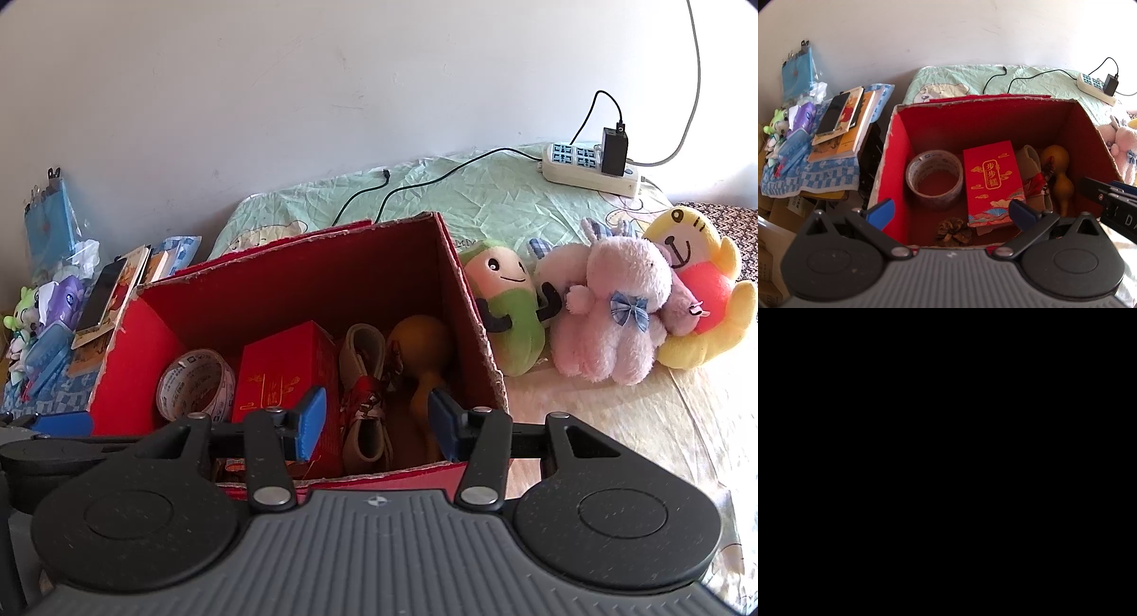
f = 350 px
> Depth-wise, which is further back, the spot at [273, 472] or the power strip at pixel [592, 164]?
the power strip at pixel [592, 164]
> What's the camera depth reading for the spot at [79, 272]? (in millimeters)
616 mm
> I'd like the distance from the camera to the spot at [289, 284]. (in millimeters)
304 mm
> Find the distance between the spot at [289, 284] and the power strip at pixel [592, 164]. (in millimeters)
488 mm
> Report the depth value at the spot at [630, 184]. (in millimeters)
417 mm
